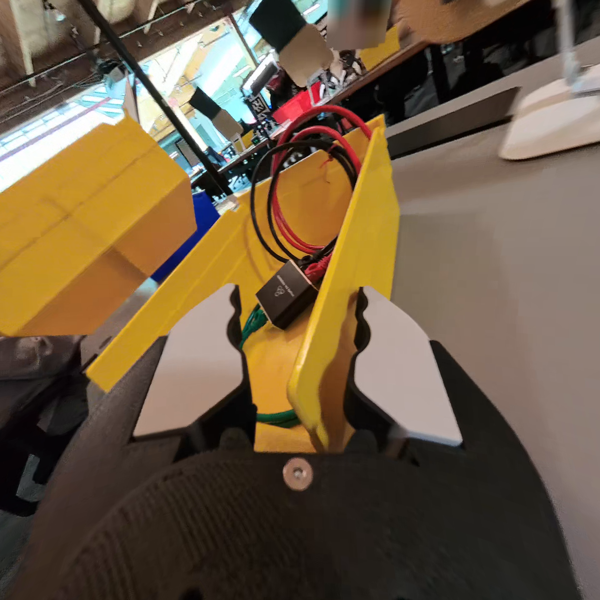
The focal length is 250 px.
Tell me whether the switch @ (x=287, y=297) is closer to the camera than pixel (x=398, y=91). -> Yes
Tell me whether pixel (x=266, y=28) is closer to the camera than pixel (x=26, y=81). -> Yes
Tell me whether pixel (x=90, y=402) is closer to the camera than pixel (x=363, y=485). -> No
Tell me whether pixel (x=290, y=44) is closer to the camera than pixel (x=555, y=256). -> No
